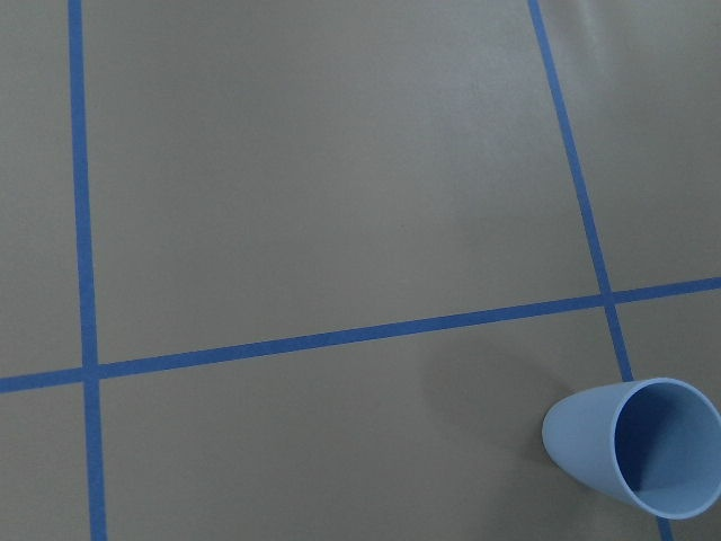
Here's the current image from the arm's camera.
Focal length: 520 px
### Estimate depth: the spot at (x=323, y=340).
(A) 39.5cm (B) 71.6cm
(A)

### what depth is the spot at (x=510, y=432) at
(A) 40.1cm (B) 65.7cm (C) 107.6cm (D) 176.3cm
(A)

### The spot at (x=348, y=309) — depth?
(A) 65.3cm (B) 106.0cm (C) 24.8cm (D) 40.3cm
(D)

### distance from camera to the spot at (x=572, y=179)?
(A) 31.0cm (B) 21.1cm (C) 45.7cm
(C)

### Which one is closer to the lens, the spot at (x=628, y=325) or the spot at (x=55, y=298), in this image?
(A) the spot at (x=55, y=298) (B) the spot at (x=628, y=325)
(A)

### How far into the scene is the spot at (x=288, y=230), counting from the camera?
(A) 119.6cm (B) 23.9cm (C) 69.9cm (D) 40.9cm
(D)

